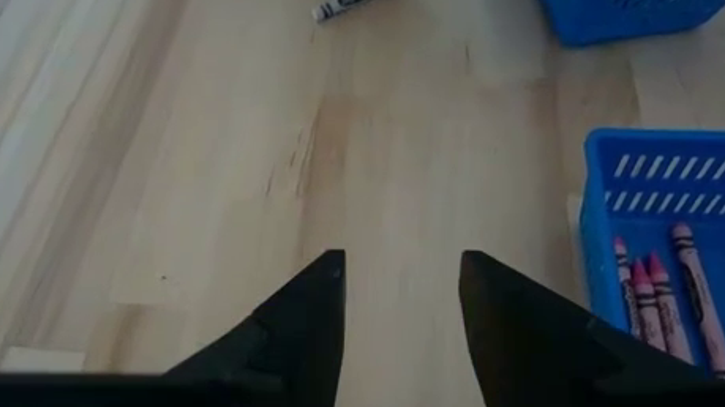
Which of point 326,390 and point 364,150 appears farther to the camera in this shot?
point 364,150

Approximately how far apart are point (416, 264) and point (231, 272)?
9.4 cm

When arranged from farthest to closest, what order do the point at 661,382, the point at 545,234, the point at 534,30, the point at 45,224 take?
the point at 534,30, the point at 45,224, the point at 545,234, the point at 661,382

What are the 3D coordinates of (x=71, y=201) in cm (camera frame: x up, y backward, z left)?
(0.1, -29.0, 16.6)

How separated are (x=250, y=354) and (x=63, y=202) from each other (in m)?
0.276

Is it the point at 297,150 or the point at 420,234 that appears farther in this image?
the point at 297,150

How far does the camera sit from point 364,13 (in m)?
0.342

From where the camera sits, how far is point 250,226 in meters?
0.273

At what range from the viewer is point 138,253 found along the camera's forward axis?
0.271 meters

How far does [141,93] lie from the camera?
12.77 inches

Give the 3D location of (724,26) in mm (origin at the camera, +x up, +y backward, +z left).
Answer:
(110, -312, -224)

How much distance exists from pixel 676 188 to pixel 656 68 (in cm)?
10.2

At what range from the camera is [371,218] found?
0.884 feet

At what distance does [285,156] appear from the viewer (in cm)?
29.2

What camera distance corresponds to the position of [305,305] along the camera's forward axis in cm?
7.8

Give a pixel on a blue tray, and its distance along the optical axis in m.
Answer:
(689,175), 0.228 m

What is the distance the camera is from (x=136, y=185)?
11.47 inches

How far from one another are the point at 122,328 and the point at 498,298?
0.733ft
